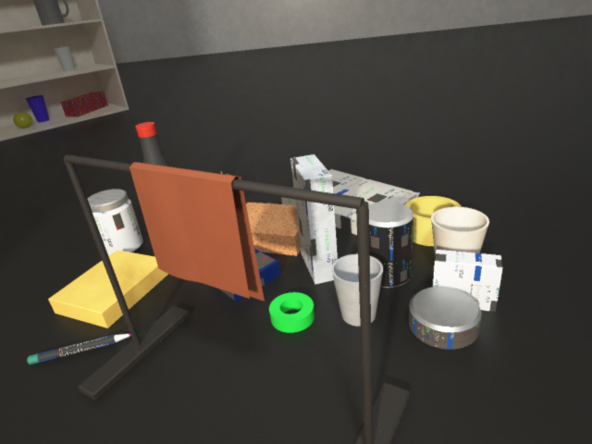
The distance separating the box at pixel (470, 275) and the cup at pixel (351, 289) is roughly 15.8 centimeters.
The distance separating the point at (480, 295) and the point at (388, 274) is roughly 12.2 centimeters.
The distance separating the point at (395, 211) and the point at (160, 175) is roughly 35.1 centimeters.
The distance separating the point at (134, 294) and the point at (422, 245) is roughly 47.1 centimeters.
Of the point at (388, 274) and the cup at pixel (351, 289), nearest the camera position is the cup at pixel (351, 289).
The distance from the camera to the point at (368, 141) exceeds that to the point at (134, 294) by 57.4 centimeters.
